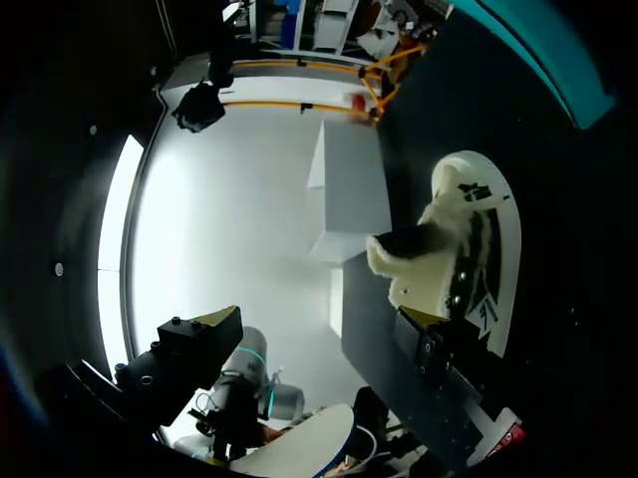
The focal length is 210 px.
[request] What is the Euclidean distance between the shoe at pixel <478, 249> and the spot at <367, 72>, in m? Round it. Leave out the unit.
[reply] 2.2
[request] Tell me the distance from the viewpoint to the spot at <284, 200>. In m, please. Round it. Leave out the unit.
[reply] 1.7
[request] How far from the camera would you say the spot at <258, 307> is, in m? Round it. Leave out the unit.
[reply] 1.5
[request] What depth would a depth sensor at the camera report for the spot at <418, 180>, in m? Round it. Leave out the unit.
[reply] 0.3
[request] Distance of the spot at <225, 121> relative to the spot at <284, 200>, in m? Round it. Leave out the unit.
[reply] 1.1
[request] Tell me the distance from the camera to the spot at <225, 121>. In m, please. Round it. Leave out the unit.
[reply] 1.8
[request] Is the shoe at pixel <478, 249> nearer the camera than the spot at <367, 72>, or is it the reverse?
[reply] shoe at pixel <478, 249>
